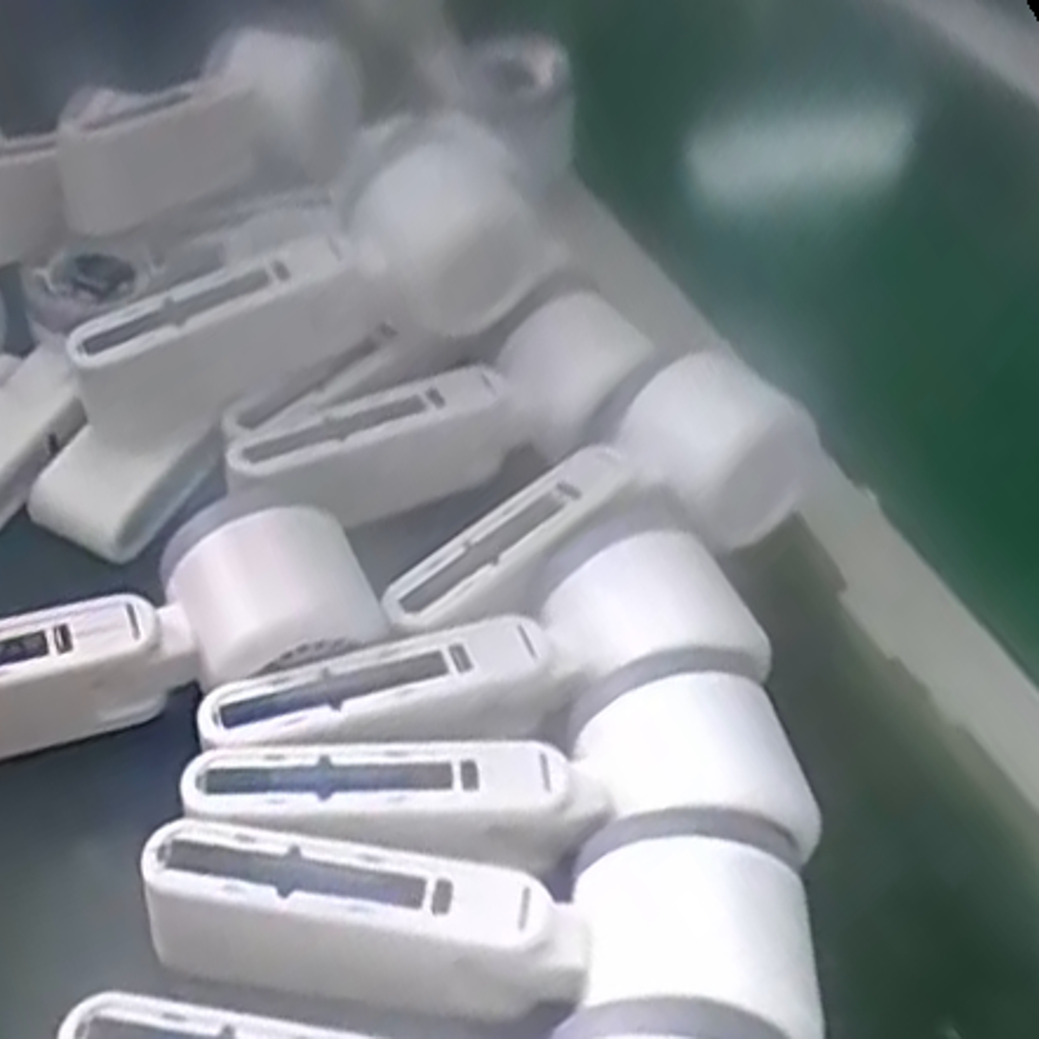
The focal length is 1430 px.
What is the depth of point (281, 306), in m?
0.46
